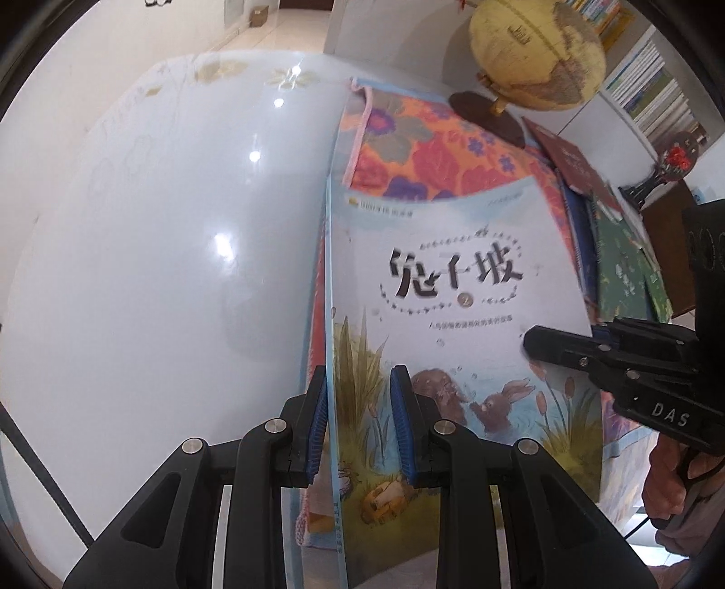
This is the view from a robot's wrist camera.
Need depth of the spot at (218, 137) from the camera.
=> 8.2 inches.
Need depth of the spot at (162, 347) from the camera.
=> 5.7 inches.
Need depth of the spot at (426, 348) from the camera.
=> 5.6 inches.
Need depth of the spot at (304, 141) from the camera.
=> 8.9 inches.
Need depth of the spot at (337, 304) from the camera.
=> 5.5 inches.
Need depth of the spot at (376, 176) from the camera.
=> 8.4 inches.
